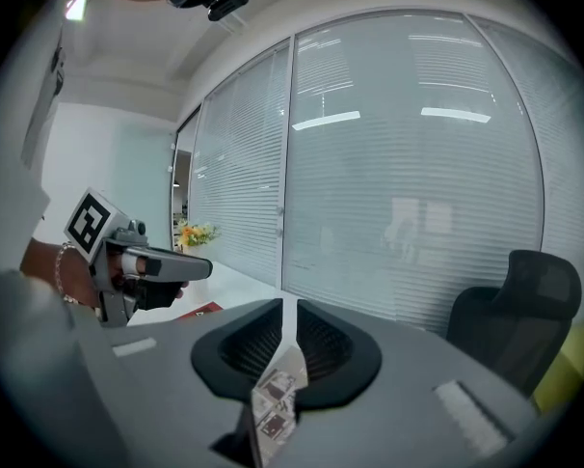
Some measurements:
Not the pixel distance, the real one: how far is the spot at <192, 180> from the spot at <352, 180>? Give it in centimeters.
About 137.6 cm
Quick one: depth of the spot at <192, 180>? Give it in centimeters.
About 115.9 cm
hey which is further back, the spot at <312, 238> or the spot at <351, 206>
The spot at <312, 238>
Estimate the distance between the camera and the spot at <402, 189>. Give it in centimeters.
About 39.1 cm
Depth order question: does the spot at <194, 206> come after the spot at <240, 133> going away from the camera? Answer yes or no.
Yes
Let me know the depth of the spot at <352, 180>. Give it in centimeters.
About 47.4 cm
